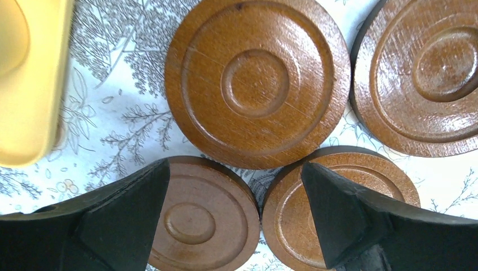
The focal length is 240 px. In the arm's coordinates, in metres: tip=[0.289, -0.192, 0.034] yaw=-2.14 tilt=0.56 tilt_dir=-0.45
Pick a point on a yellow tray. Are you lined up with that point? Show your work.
Yellow tray: at (35, 20)
Spot straight below the gripper: (238, 160)
Gap right in the picture ≈ -0.123 m
Gap up in the picture ≈ 0.086 m
Picture right, in the arm's axes = (cos(yaw), sin(yaw)) = (cos(-2.14), sin(-2.14)) = (-0.539, -0.842)
Picture up, in the arm's axes = (-sin(yaw), cos(yaw)) = (0.842, -0.539)
Move = gap right · picture right + gap up · picture up = -0.123 · (-0.539, -0.842) + 0.086 · (0.842, -0.539) = (0.139, 0.057) m
Goal = tip + move = (0.289, -0.192) + (0.139, 0.057) = (0.428, -0.135) m
Length of the move = √(0.139² + 0.057²) = 0.150 m
Lined up (within 0.02 m)? 0.150 ≥ 0.02, so no
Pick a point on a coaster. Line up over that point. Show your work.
Coaster: at (257, 70)
Spot straight below the gripper: (238, 160)
Gap right in the picture ≈ 0.012 m
Gap up in the picture ≈ 0.057 m
Picture right, in the arm's axes = (cos(yaw), sin(yaw)) = (cos(-2.14), sin(-2.14)) = (-0.539, -0.842)
Picture up, in the arm's axes = (-sin(yaw), cos(yaw)) = (0.842, -0.539)
Move = gap right · picture right + gap up · picture up = 0.012 · (-0.539, -0.842) + 0.057 · (0.842, -0.539) = (0.042, -0.041) m
Goal = tip + move = (0.289, -0.192) + (0.042, -0.041) = (0.331, -0.233) m
Length of the move = √(0.042² + (-0.041)²) = 0.059 m
Lined up to begin with (within 0.02 m)? 0.059 ≥ 0.02, so no
